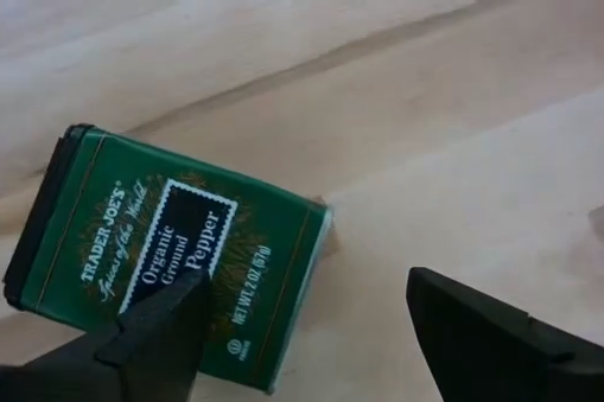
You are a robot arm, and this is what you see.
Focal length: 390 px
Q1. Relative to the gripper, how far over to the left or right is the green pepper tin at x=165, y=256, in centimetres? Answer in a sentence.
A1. The lateral shift required before the jaws line up with the green pepper tin at x=165, y=256 is 4.1 cm left.

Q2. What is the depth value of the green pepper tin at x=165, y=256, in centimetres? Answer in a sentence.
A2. From the viewpoint of this photo, the green pepper tin at x=165, y=256 is 10.8 cm away.

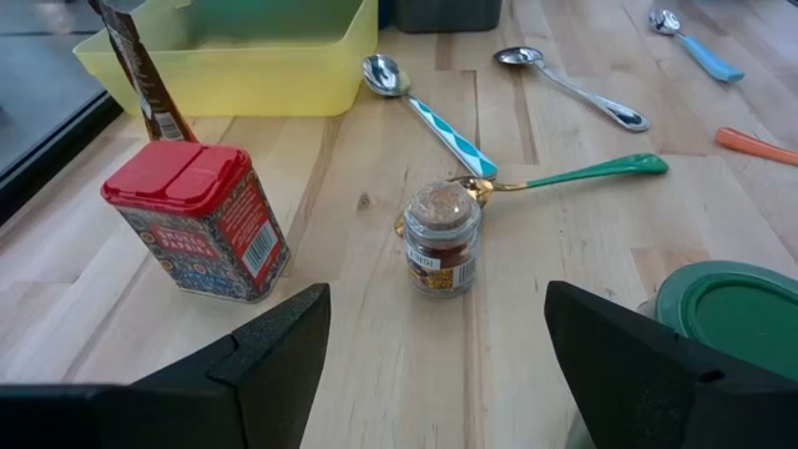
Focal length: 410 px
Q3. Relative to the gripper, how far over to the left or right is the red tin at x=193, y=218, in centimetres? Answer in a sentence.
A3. The lateral shift required before the jaws line up with the red tin at x=193, y=218 is 10.7 cm left.

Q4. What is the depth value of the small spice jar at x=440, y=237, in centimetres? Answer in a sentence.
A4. From the viewpoint of this photo, the small spice jar at x=440, y=237 is 19.7 cm away.

